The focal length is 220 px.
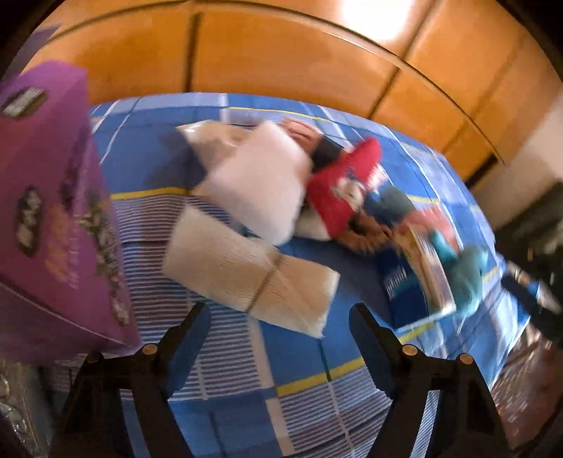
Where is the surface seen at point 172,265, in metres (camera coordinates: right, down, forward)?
(-0.060, 0.011, 0.110)

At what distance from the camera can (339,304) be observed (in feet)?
0.503

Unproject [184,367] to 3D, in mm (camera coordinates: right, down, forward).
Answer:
(-39, 49, 72)

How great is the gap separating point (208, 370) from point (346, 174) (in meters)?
0.170

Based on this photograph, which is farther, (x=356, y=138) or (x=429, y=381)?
(x=356, y=138)

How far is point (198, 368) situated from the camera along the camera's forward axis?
106mm

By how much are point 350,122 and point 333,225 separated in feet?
0.928

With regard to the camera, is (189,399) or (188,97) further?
(188,97)

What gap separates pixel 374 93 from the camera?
0.342m

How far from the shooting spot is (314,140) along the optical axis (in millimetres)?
192

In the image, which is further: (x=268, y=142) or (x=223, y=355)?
(x=268, y=142)

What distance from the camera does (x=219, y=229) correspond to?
0.116 meters

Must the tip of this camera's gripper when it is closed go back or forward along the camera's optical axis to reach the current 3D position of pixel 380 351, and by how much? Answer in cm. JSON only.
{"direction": "back", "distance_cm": 5.8}

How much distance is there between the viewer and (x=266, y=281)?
11.5 cm

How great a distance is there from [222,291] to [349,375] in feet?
0.341

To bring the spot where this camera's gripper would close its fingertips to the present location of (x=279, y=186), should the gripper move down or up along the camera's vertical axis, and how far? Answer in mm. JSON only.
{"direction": "up", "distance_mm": 71}

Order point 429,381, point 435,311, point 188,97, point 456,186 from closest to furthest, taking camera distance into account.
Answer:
point 429,381 → point 435,311 → point 188,97 → point 456,186

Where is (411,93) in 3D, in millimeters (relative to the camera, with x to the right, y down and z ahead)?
(303, -351, 336)

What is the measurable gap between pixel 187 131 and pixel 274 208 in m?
0.111

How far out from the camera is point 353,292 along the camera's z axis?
0.531 feet

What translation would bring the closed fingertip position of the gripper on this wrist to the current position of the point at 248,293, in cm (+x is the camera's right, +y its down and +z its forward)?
(-1.6, -0.9, -1.6)

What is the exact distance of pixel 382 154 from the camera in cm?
30.0

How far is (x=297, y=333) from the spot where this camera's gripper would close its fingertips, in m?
0.026

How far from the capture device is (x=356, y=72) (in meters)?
0.294

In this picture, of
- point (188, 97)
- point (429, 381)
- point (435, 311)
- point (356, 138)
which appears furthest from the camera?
point (356, 138)

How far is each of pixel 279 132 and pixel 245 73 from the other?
0.237 metres

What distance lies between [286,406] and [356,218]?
160 mm
